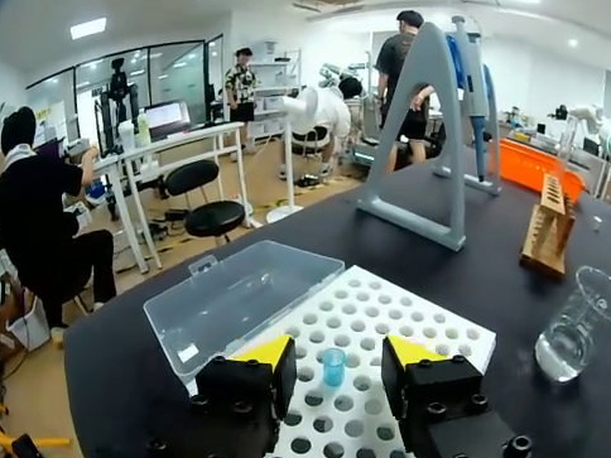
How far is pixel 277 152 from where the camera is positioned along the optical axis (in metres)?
3.859

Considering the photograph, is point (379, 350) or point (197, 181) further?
point (197, 181)

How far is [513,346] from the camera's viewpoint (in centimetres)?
16.5

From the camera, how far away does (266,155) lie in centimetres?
370.9

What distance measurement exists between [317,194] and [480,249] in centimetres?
211.9

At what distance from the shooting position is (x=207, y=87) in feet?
15.950

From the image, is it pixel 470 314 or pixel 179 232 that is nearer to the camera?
pixel 470 314

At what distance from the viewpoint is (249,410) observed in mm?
66

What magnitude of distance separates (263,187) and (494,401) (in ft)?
8.539

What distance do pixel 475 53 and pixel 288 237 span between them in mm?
340

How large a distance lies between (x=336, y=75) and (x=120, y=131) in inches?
98.35

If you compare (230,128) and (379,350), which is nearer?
(379,350)

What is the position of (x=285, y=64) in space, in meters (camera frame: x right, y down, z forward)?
(-0.451, -3.088, 4.376)

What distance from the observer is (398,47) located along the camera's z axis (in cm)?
161.8

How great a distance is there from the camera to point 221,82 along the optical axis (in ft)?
15.218

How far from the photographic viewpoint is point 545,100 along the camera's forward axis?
9.479 ft

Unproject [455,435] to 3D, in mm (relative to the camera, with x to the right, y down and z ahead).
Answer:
(38, 56, 47)
